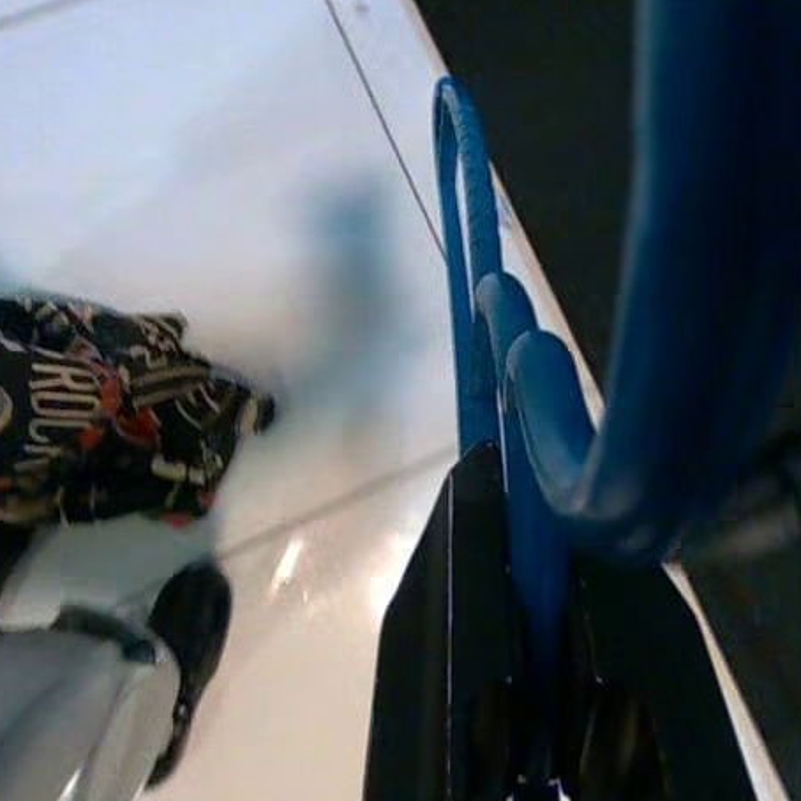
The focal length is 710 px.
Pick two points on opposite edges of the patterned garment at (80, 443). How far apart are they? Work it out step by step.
Actual size ≈ 19.9 cm
Opposite edges: (80, 522), (82, 303)
Size in the image = √((82 - 80)² + (522 - 303)²) = 219 px
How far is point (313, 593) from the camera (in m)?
0.69
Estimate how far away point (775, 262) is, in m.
0.06
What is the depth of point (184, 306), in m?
0.70
